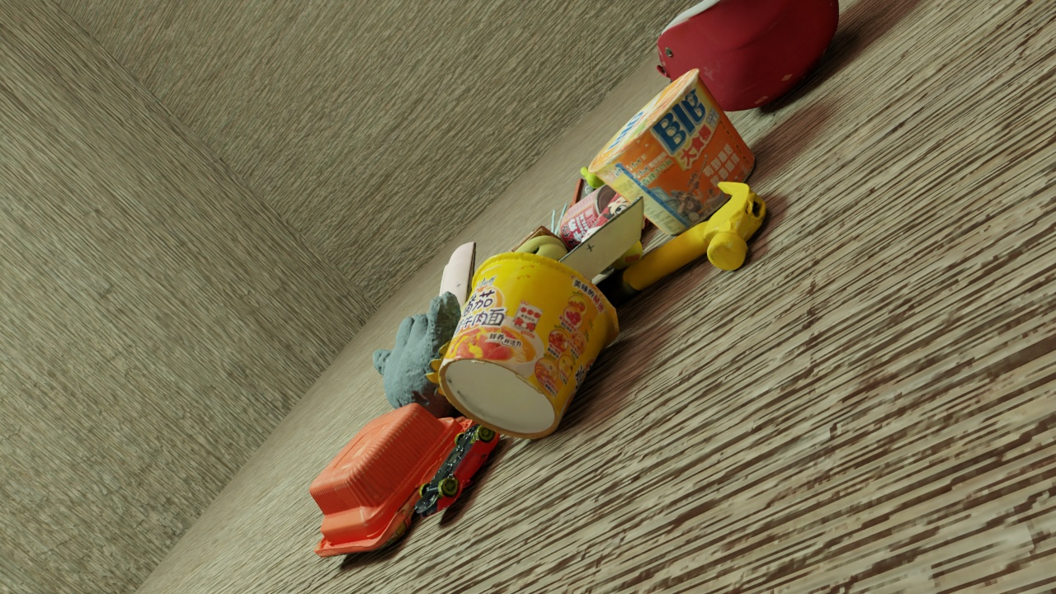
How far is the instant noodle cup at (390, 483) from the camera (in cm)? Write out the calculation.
Opposite edges: (419, 404), (323, 556)
Real size ≈ 19.2 cm
Size in the image = √((419 - 323)² + (556 - 404)²) = 180 px
Focal length ≈ 760 px
Distance from the camera = focal length · real size / size in the image = 760 · 19.2 / 180 = 81.1 cm
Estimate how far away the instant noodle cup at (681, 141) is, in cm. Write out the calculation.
Opposite edges: (593, 173), (698, 69)
Real size ≈ 15.4 cm
Size in the image = √((698 - 593)² + (173 - 69)²) = 148 px
Distance from the camera = focal length · real size / size in the image = 760 · 15.4 / 148 = 79.1 cm
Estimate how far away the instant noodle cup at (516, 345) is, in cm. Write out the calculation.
Opposite edges: (570, 267), (472, 419)
Real size ≈ 15.6 cm
Size in the image = √((570 - 472)² + (419 - 267)²) = 181 px
Distance from the camera = focal length · real size / size in the image = 760 · 15.6 / 181 = 65.5 cm
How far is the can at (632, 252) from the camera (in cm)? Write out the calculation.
Opposite edges: (648, 221), (601, 272)
Real size ≈ 8.2 cm
Size in the image = √((648 - 601)² + (272 - 221)²) = 69 px
Distance from the camera = focal length · real size / size in the image = 760 · 8.2 / 69 = 90.3 cm
